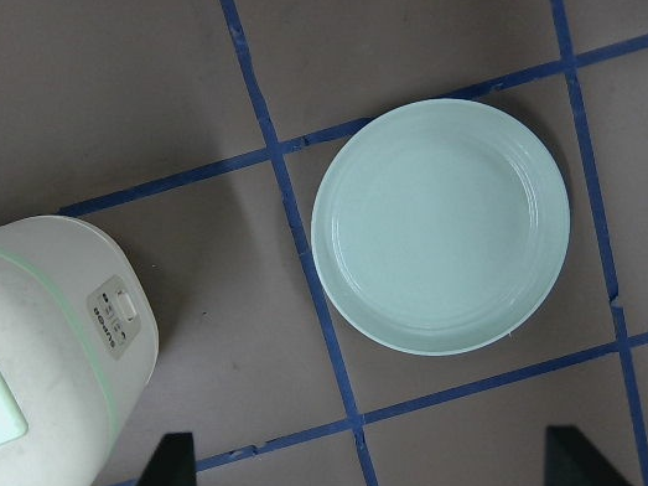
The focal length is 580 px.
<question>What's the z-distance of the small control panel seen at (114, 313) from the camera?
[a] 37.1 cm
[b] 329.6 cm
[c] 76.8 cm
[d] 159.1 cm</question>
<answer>[a]</answer>
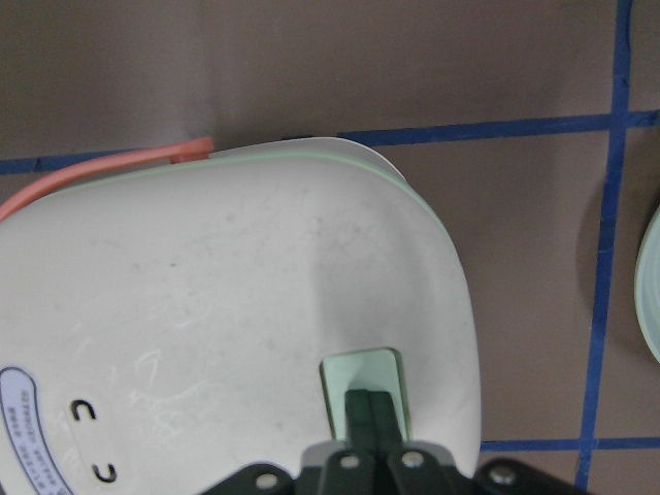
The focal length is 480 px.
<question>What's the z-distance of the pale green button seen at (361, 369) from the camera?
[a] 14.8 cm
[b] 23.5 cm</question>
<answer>[a]</answer>
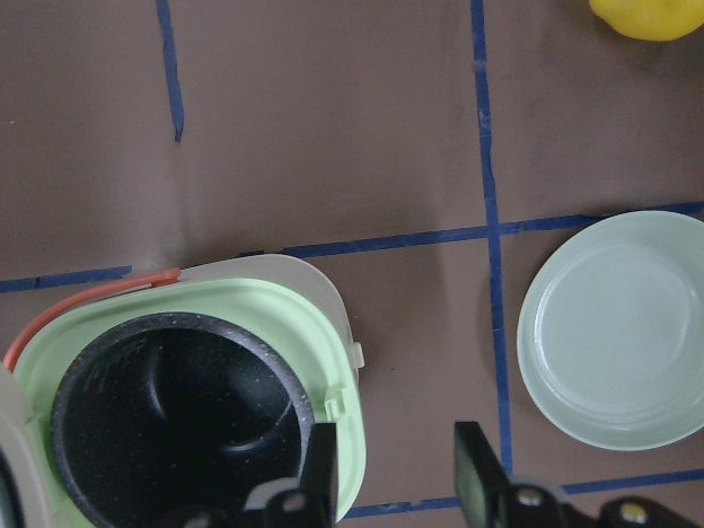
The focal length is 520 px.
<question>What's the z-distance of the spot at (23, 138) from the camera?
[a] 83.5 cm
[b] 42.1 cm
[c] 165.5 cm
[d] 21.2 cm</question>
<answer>[b]</answer>
